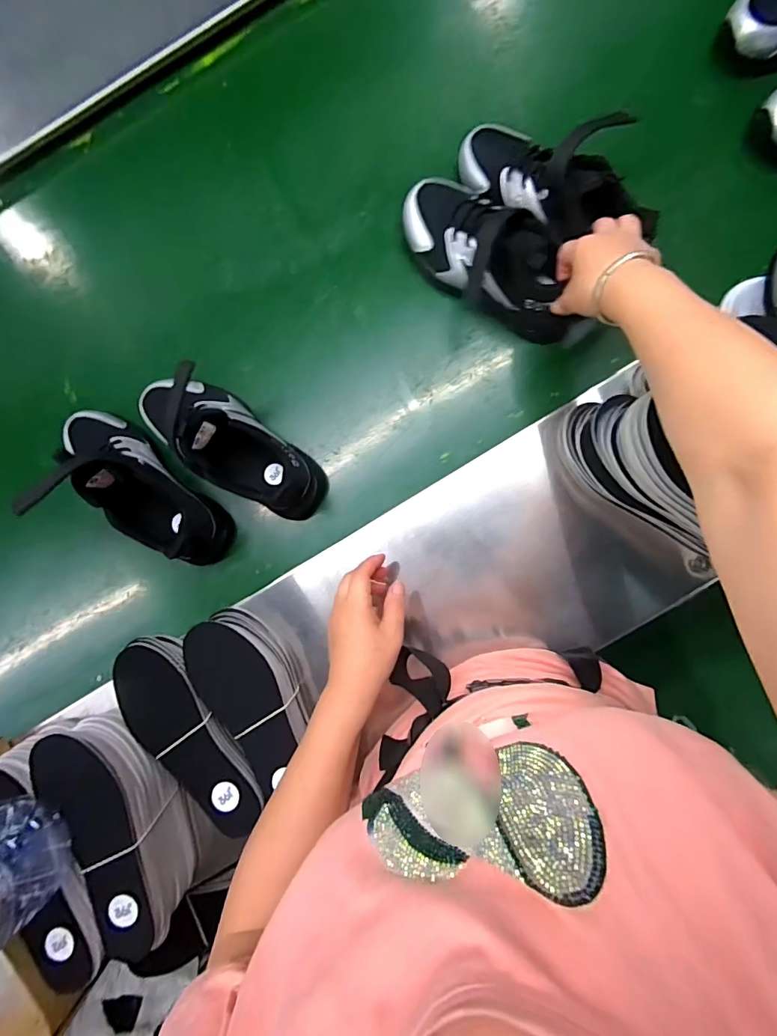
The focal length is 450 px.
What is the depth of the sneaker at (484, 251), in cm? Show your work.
Edges: (402, 209), (591, 323)
True size parallel to the image plane ~ 22.4 cm
Size in pixels = sqrt((591 - 402)**2 + (323 - 209)**2) = 221 px
Distance = focal length * true size / size in pixels = 450 * 22.4 / 221 = 45.6 cm
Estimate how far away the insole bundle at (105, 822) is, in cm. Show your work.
Edges: (56, 729), (156, 950)
True size parallel to the image plane ~ 23.6 cm
Size in pixels = sqrt((156 - 56)**2 + (950 - 729)**2) = 243 px
Distance = focal length * true size / size in pixels = 450 * 23.6 / 243 = 43.7 cm
